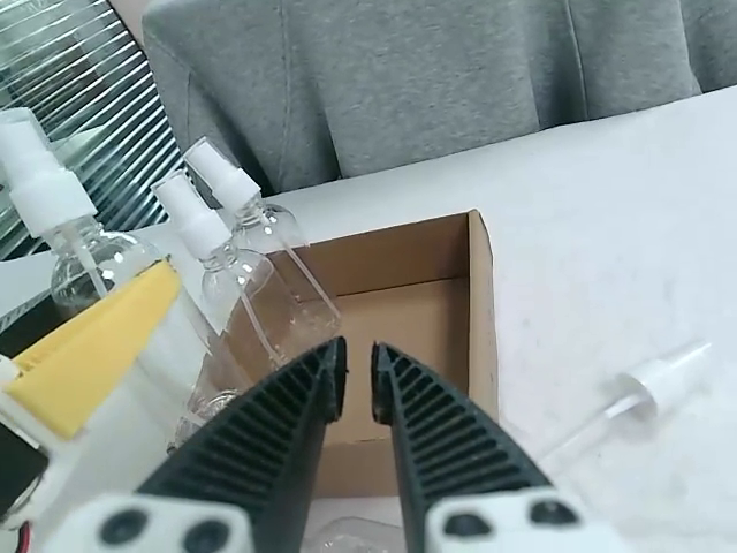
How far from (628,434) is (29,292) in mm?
597

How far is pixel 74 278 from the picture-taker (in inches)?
7.57

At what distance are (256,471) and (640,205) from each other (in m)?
0.363

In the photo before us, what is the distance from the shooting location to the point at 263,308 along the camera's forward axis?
0.294m

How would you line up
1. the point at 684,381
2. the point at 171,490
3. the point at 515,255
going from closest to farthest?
the point at 171,490 → the point at 684,381 → the point at 515,255

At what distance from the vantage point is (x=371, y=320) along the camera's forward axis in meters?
0.364

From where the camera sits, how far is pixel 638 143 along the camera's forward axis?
1.409 feet

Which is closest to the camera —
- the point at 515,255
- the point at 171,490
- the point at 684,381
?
the point at 171,490

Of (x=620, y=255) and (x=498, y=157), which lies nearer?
(x=620, y=255)

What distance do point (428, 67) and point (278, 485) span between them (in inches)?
17.20

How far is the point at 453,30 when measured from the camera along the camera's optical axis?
434mm

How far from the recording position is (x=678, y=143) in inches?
16.24

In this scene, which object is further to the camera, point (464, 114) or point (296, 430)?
point (464, 114)

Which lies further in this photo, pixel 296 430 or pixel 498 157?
pixel 498 157

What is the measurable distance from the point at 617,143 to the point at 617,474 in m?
0.298

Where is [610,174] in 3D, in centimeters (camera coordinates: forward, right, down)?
(41.1, 18.3, -8.1)

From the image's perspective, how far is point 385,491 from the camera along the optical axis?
26.2 centimetres

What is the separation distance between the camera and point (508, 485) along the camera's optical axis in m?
0.085

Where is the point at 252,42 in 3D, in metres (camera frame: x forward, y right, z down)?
(0.482, -0.116, -0.217)

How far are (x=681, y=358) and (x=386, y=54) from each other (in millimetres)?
337

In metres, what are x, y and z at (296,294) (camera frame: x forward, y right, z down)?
(0.319, -0.050, 0.011)

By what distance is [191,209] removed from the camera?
259 millimetres

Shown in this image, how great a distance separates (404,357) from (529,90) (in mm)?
404
